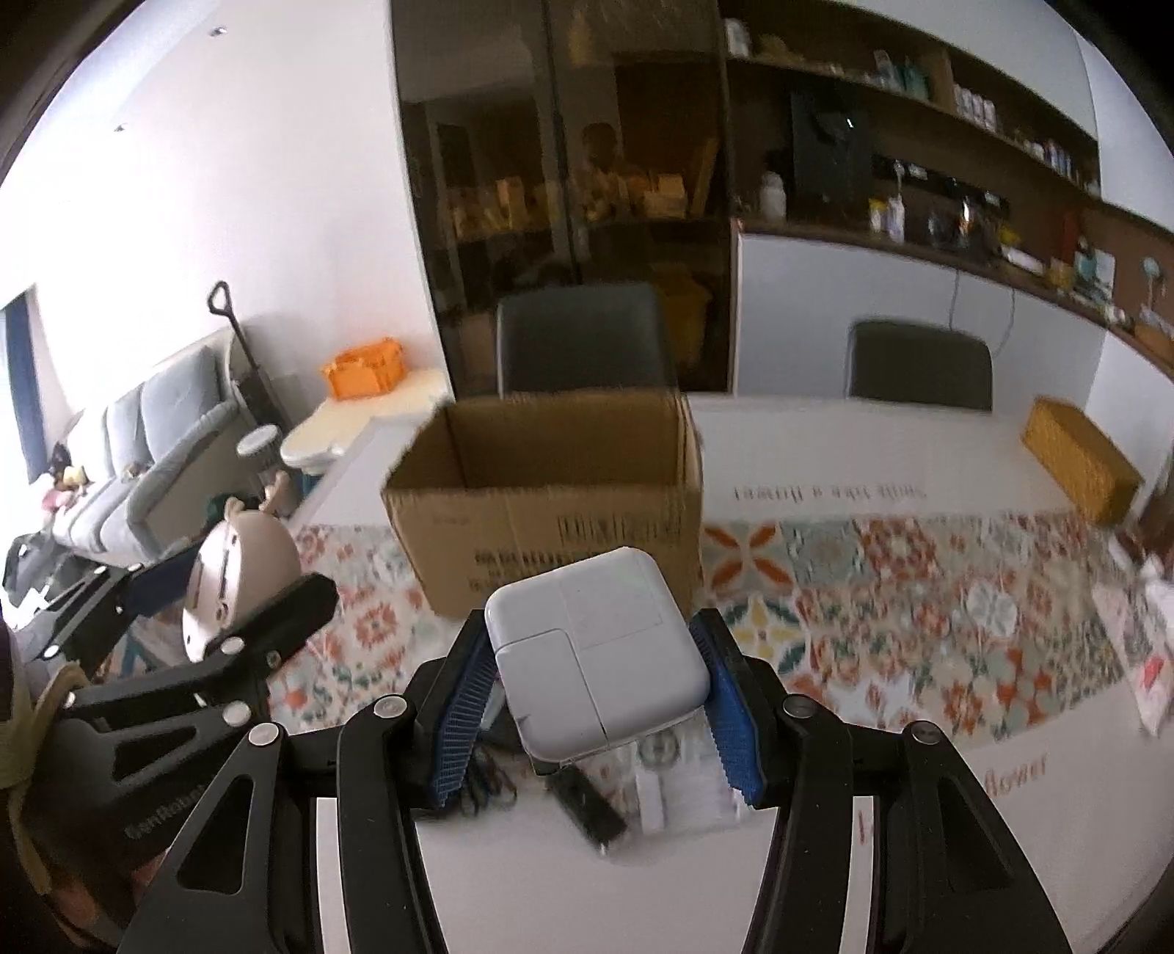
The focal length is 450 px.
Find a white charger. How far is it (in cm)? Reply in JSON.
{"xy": [601, 664], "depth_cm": 9.3}
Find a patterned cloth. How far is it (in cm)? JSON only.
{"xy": [968, 624], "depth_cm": 32.6}
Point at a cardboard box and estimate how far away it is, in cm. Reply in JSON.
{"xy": [629, 455], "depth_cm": 43.3}
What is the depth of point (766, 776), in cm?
6.1
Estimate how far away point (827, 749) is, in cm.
6.0
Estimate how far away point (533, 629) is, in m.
0.098
